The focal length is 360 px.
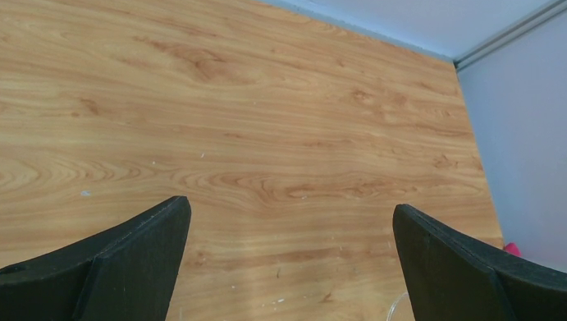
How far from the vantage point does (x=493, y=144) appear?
87.1cm

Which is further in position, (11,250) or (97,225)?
(97,225)

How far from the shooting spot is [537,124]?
78.9cm

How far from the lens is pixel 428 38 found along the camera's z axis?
0.842 metres

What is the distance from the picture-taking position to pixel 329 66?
25.96 inches

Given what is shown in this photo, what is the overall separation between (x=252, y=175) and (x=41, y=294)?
17.41 inches

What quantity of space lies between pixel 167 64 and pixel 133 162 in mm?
151

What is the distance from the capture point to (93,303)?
79 millimetres

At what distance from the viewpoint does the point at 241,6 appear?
0.596 m

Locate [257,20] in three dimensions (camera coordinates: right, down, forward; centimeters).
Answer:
(-4.4, -23.9, 60.4)

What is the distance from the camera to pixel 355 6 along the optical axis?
0.708 metres

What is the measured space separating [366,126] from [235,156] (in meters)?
0.279

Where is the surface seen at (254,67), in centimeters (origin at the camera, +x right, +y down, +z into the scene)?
(-4.6, -14.8, 56.9)

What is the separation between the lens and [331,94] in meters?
0.638

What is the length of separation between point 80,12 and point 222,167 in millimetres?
268

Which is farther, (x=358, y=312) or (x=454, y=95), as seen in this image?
(x=454, y=95)

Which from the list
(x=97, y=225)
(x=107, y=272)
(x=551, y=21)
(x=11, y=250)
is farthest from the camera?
(x=551, y=21)

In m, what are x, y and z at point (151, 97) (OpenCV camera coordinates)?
(-0.173, -0.083, 0.467)

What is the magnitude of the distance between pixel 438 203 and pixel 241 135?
16.85 inches

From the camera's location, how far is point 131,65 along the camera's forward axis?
46.7 centimetres

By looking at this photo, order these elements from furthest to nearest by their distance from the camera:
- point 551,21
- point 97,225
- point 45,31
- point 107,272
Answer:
point 551,21 > point 45,31 > point 97,225 > point 107,272

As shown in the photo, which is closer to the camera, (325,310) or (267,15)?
(325,310)

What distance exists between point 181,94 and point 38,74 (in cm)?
16.4
